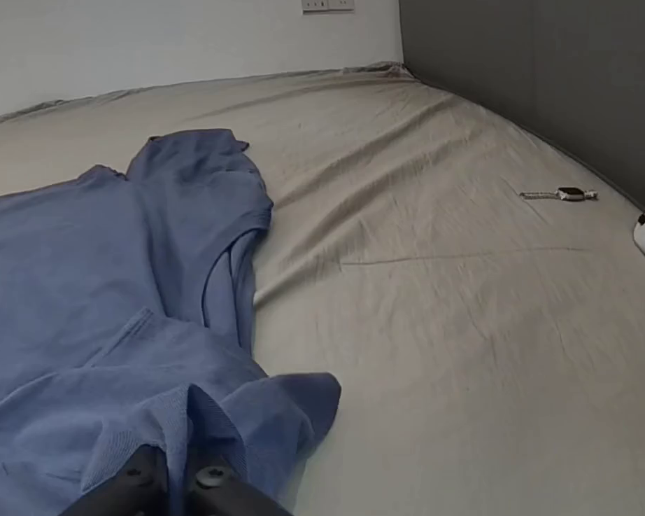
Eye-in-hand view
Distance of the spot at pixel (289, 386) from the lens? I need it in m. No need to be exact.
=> 0.18 meters
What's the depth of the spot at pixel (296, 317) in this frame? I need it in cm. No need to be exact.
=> 28 centimeters
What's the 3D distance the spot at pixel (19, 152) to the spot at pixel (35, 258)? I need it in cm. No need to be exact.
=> 58 centimeters
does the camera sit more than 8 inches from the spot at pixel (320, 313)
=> yes
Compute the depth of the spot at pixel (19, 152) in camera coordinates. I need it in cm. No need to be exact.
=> 68 centimeters
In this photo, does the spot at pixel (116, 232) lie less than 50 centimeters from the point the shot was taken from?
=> yes
